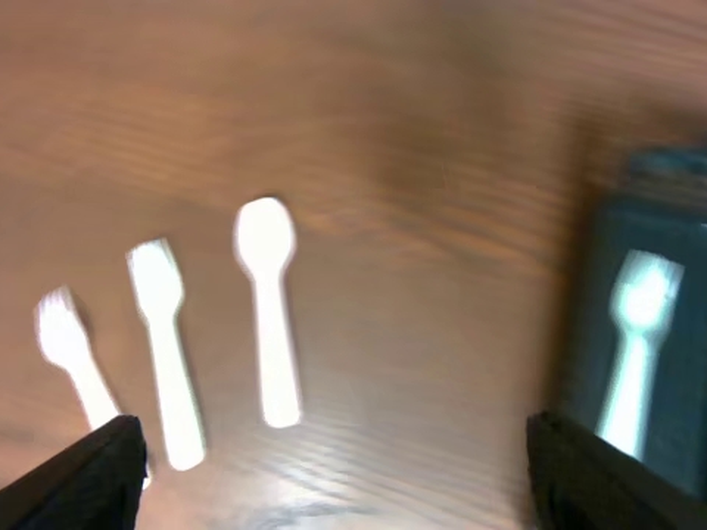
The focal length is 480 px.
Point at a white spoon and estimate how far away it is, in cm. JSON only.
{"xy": [264, 234], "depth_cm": 34.9}
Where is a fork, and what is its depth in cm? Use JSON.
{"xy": [650, 274], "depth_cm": 32.7}
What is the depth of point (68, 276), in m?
0.360
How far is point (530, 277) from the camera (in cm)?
33.7
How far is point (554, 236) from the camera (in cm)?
33.9
